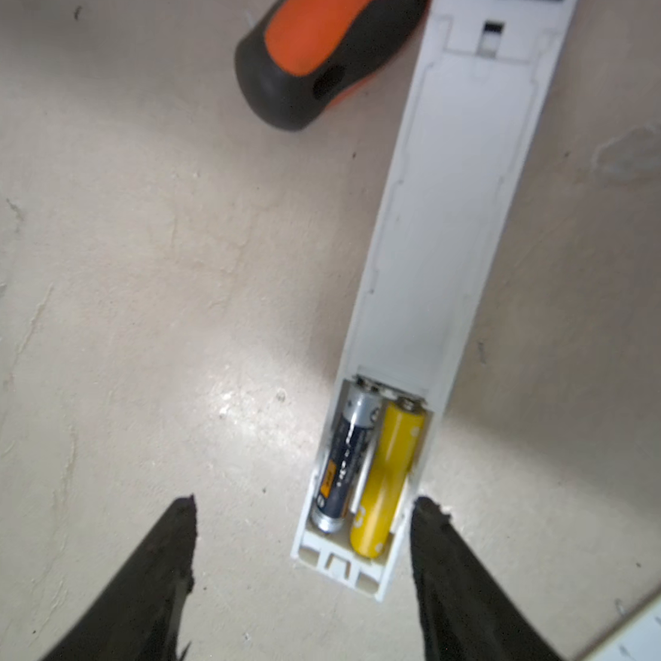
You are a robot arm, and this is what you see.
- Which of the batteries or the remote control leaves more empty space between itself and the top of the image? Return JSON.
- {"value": "the batteries"}
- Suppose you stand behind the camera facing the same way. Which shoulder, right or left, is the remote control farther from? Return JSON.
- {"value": "left"}
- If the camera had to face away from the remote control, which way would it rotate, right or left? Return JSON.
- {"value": "left"}
